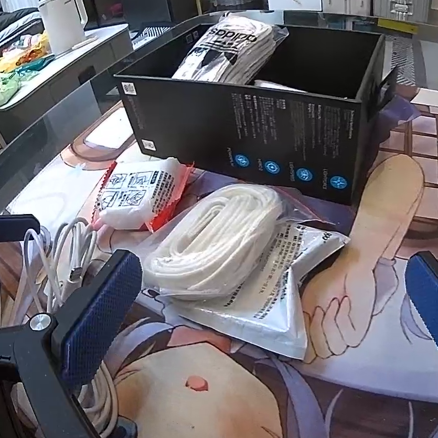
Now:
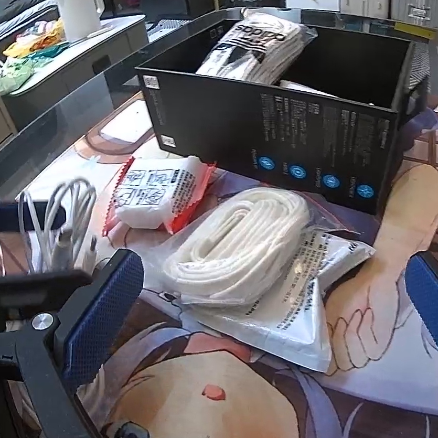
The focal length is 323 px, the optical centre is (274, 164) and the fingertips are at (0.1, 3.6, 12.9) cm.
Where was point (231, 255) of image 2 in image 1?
[207, 249]
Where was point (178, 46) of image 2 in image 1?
[154, 52]
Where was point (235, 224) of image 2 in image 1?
[211, 219]
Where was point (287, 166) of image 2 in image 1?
[261, 162]
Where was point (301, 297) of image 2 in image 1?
[277, 287]
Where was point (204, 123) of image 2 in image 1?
[182, 125]
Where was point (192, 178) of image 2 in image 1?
[171, 178]
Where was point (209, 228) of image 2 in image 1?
[186, 225]
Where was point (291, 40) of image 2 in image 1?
[263, 40]
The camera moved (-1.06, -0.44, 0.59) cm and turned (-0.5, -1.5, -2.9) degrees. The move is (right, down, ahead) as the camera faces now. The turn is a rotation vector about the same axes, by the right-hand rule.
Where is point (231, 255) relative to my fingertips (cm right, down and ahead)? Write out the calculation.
In image 1: (207, 249)
Lens distortion: too large to triangulate
Depth ≈ 14.4 cm
Right of the camera ≈ -2.0 cm
Down from the camera ≈ 4.2 cm
Offset = (right, down, depth) − fingertips = (-2.0, 4.2, 14.4) − (0.1, 3.6, 12.9) = (-2.1, 0.6, 1.5) cm
Between the fingers? maybe
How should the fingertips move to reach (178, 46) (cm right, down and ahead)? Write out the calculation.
In image 1: (154, 52)
Lens distortion: too large to triangulate
Depth ≈ 23.8 cm
Right of the camera ≈ -7.7 cm
Down from the camera ≈ -9.5 cm
Offset = (right, down, depth) − fingertips = (-7.7, -9.5, 23.8) − (0.1, 3.6, 12.9) = (-7.8, -13.1, 10.9) cm
Between the fingers? no
